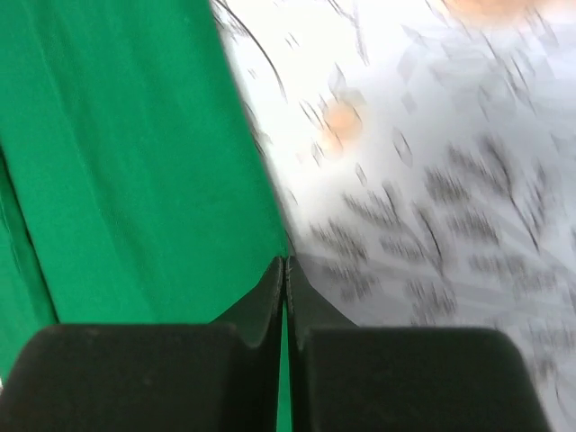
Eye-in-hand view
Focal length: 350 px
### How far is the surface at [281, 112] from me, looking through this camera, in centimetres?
The surface at [281, 112] sits about 13.8cm away.

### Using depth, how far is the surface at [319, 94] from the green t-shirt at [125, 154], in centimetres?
It's about 10.4cm.

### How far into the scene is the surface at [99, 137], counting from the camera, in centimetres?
17.9cm, roughly.

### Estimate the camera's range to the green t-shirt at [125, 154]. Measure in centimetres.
I'd estimate 17.5cm.

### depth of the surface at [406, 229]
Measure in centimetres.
That's 12.9cm.

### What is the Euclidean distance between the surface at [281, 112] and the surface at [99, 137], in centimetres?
I get 10.2cm.

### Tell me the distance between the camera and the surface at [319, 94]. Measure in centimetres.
Approximately 13.0cm.

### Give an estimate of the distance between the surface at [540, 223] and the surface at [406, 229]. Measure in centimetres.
4.1cm

